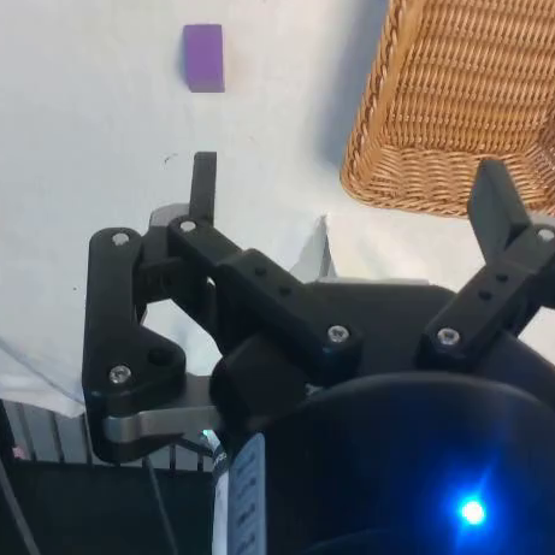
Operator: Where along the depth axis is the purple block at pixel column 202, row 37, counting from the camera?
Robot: 22.0 in.
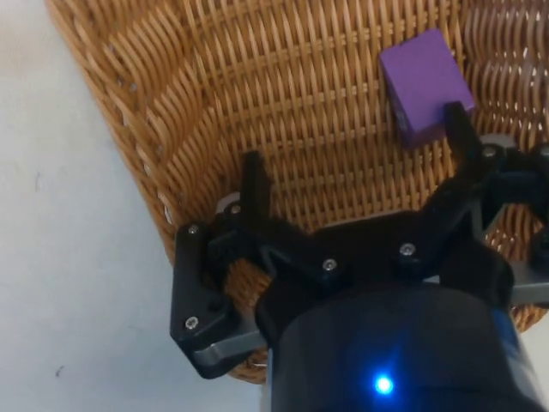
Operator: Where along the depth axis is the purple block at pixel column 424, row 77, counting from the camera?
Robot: 9.5 in.
